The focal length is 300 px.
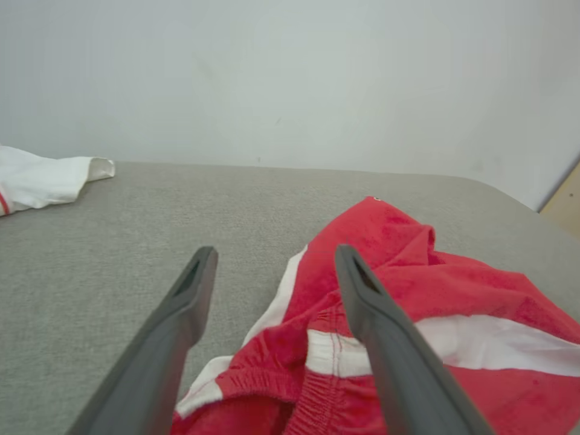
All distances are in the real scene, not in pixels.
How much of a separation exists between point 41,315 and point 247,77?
53.8 cm

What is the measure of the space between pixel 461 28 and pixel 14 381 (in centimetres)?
92.2

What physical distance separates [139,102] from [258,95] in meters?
0.231

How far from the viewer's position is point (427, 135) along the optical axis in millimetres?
844

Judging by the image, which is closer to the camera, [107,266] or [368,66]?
[107,266]

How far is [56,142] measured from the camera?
521mm

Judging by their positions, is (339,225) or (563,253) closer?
(339,225)

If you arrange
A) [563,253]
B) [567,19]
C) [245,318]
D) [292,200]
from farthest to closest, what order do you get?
[567,19], [563,253], [292,200], [245,318]

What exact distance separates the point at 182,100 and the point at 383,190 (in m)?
0.405

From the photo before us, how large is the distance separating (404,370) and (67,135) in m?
0.659

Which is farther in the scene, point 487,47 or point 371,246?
point 487,47

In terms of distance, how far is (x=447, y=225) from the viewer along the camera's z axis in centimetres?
39.8

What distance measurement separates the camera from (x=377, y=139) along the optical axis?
2.595ft

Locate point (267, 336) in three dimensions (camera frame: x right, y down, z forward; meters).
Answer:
(-0.012, 0.063, 0.160)

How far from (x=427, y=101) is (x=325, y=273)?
0.749 metres

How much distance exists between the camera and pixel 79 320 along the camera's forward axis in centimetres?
16.8

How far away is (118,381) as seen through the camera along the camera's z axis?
55mm

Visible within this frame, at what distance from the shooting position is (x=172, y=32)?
1.607 feet

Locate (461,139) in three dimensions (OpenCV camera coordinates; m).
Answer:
(0.499, -0.228, 0.907)

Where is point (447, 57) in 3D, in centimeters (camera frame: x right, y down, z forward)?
(37.2, -37.9, 72.1)

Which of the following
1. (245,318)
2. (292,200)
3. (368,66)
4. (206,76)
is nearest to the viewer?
(245,318)

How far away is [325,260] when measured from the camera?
7.63 inches

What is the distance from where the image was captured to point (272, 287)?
22.6cm
